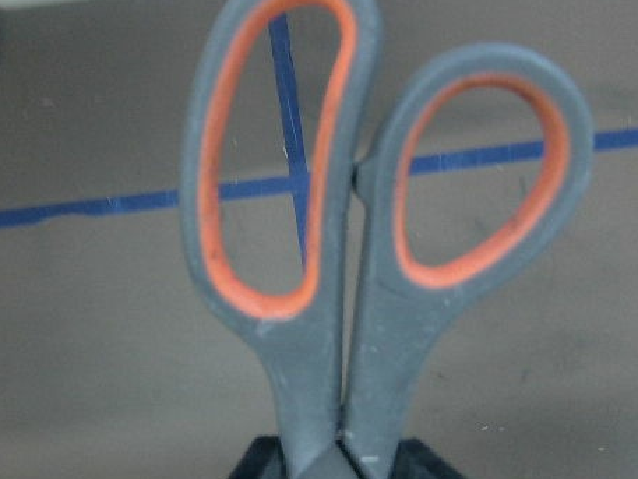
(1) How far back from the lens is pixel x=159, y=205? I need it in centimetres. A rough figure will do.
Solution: 36
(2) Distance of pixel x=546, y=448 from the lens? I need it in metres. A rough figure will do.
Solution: 0.40
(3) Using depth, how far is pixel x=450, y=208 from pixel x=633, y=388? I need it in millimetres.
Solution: 154
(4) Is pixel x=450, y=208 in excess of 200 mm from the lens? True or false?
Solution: True
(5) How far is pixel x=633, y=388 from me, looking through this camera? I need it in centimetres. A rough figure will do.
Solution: 39
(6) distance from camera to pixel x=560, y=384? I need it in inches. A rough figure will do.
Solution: 15
